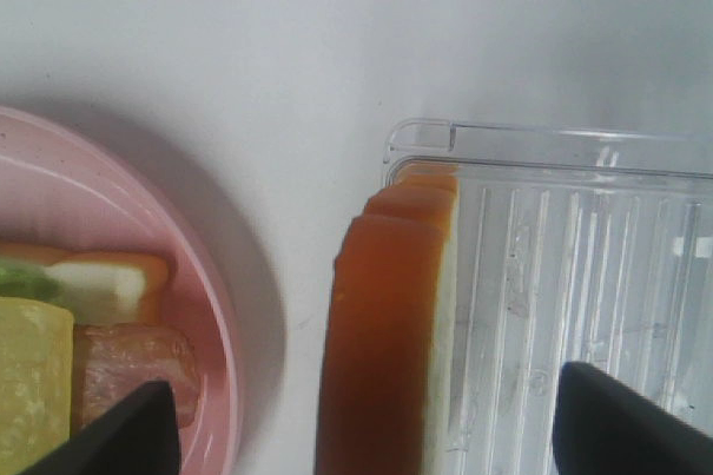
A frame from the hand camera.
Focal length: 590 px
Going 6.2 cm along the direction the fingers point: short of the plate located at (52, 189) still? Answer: Yep.
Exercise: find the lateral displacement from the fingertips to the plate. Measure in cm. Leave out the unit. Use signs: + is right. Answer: -11.9
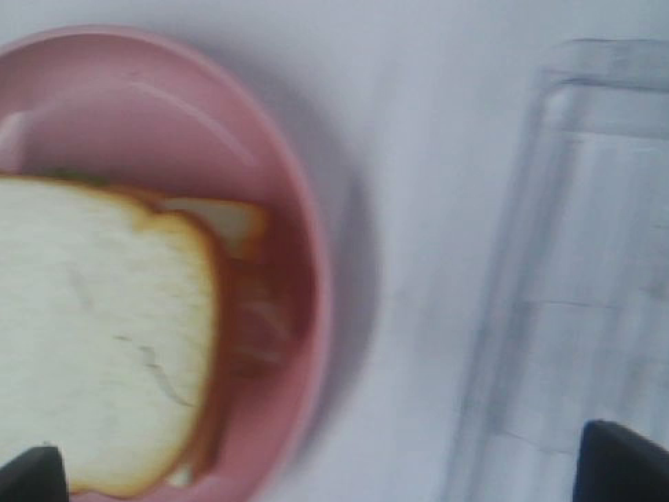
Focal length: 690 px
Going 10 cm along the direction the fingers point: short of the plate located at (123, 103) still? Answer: Yep.
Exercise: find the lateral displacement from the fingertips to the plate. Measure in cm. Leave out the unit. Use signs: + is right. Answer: -6.9
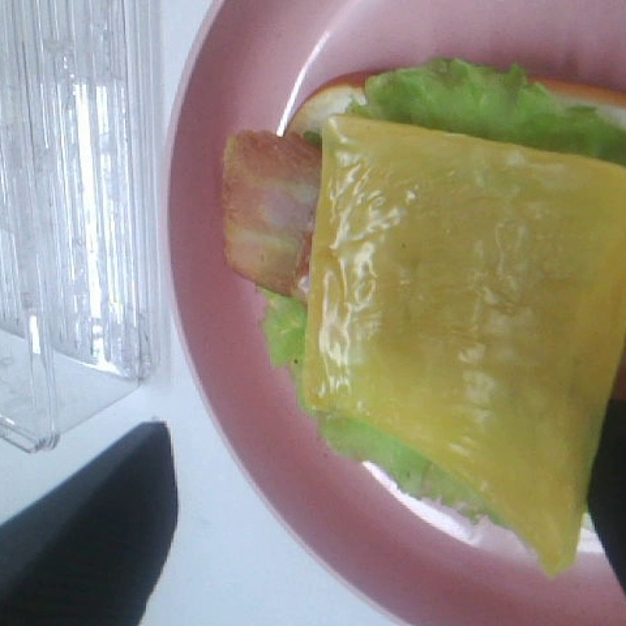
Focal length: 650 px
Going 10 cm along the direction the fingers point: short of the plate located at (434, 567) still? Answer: Nope.
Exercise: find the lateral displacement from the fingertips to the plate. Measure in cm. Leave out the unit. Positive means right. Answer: 2.1
